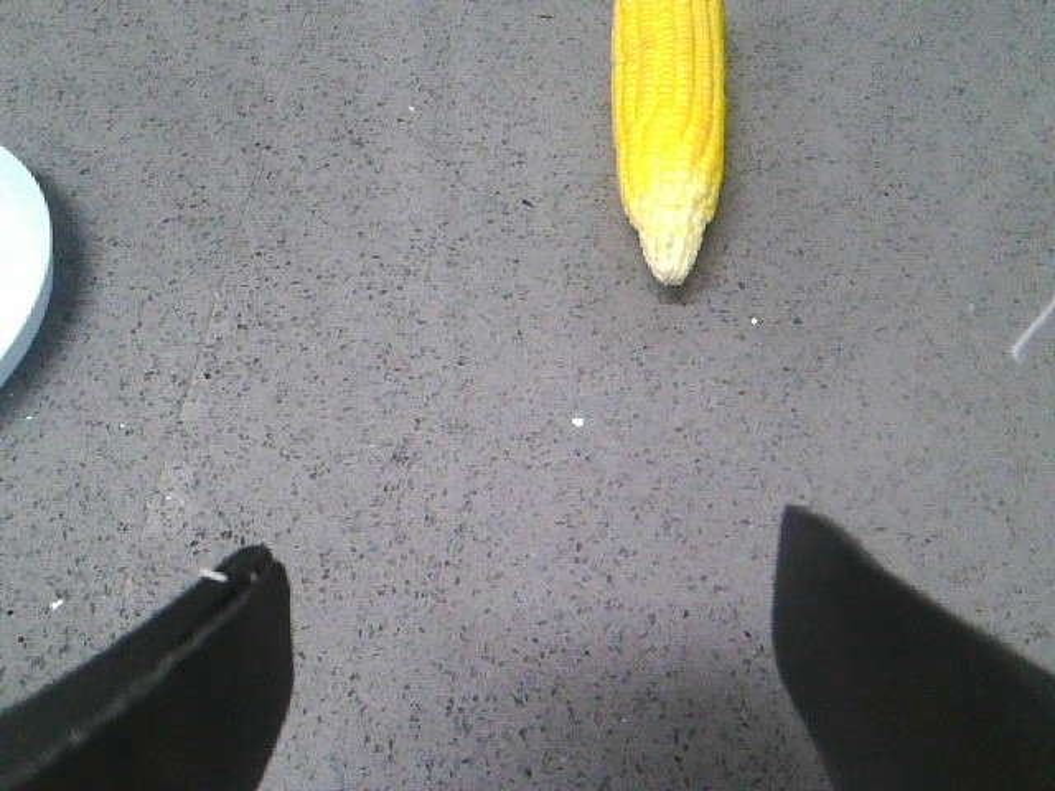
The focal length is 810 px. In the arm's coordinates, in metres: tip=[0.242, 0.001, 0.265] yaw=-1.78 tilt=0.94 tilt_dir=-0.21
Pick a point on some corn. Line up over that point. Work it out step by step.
Corn: pixel (668, 42)
Where the gripper would land: (542, 763)
Offset right in the picture ≈ 0.060 m
Offset up in the picture ≈ 0.272 m
Picture right, in the arm's axes = (cos(yaw), sin(yaw)) = (cos(-1.78), sin(-1.78)) = (-0.208, -0.978)
Picture up, in the arm's axes = (-sin(yaw), cos(yaw)) = (0.978, -0.208)
Move = offset right × picture right + offset up × picture up = 0.060 × (-0.208, -0.978) + 0.272 × (0.978, -0.208) = (0.254, -0.115) m
Goal = tip + move = (0.242, 0.001) + (0.254, -0.115) = (0.496, -0.114) m
Length of the move = √(0.254² + (-0.115)²) = 0.279 m
Lined up before moving (within 0.02 m)? 0.279 ≥ 0.02, so no
